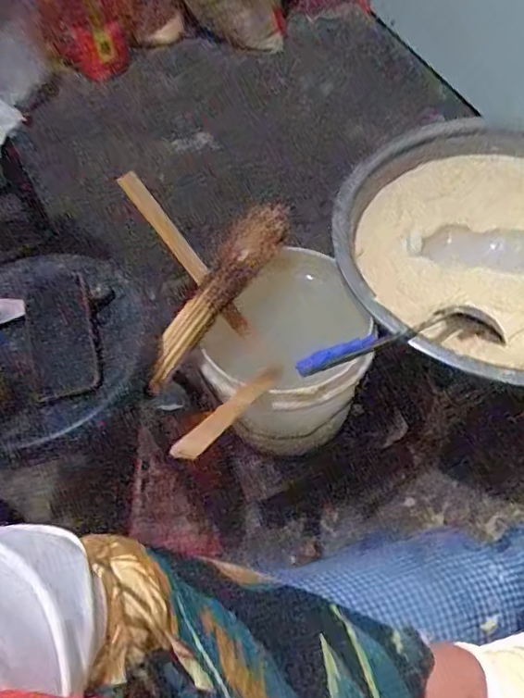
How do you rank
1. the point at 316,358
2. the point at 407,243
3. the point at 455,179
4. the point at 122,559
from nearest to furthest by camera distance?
the point at 122,559 < the point at 316,358 < the point at 407,243 < the point at 455,179

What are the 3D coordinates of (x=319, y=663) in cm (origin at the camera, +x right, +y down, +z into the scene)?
(3.5, 19.0, 33.4)

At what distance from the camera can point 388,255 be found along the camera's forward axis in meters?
0.858

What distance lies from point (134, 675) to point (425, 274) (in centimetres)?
70.7

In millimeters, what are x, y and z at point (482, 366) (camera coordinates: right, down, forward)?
(284, 22, 713)

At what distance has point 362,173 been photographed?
92.6 cm

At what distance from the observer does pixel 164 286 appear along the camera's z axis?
0.815m

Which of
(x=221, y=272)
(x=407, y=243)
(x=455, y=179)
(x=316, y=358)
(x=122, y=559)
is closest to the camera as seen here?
(x=122, y=559)

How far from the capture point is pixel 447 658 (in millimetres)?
381

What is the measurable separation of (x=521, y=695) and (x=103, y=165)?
25.93 inches

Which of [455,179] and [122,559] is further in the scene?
[455,179]

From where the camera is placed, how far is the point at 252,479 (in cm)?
87.8

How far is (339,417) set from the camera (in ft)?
2.739

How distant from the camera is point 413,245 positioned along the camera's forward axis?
2.809ft

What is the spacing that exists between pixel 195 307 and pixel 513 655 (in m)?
0.521

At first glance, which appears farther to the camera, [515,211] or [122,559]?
[515,211]

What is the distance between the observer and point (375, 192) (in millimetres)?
911

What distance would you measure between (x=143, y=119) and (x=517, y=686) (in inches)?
19.01

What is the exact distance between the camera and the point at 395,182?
917 millimetres

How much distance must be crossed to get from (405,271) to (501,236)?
6.49 inches

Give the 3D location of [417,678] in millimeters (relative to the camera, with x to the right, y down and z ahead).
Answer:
(97, 205, 345)

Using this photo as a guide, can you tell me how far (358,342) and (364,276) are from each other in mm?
176

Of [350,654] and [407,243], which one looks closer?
[350,654]
